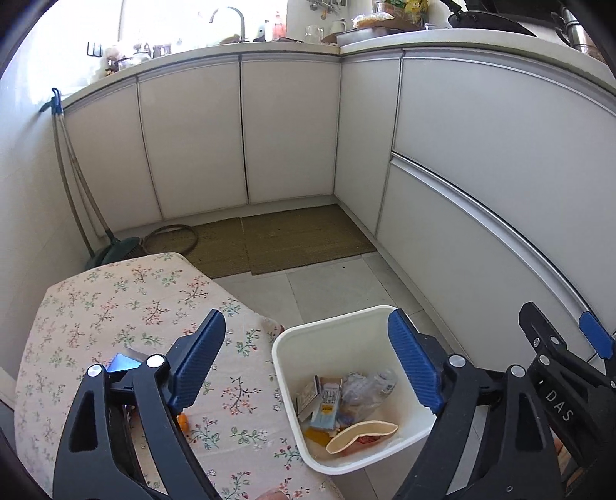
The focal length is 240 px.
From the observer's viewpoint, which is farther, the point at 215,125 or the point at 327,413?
the point at 215,125

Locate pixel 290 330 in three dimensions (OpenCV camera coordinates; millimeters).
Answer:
(-26, 116, 334)

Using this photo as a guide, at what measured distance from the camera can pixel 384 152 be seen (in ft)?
2.185

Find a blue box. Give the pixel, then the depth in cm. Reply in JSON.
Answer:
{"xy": [123, 362], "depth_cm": 22.0}

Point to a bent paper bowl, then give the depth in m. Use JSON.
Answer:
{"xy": [362, 432], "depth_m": 0.347}

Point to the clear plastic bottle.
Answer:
(366,384)

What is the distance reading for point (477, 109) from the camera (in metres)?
0.316

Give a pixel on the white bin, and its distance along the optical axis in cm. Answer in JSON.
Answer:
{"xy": [332, 322], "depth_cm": 35.2}

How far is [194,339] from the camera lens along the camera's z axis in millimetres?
80

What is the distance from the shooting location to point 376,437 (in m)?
0.359

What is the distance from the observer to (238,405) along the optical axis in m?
0.244

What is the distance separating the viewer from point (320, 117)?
86.5 cm

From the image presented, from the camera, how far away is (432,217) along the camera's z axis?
0.532 metres

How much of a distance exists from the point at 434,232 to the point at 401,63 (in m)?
0.474

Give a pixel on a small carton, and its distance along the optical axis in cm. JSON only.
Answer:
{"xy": [327, 403], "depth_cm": 41.1}

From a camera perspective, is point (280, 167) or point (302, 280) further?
point (280, 167)

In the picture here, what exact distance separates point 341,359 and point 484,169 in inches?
18.48

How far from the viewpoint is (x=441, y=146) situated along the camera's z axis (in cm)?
44.7

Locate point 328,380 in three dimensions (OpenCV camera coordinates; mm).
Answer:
(44, 274, 453)

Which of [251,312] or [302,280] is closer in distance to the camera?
[251,312]

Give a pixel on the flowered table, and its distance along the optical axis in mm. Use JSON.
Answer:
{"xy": [115, 303], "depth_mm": 337}

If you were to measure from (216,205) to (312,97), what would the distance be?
0.610 metres

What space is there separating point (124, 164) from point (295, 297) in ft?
2.801
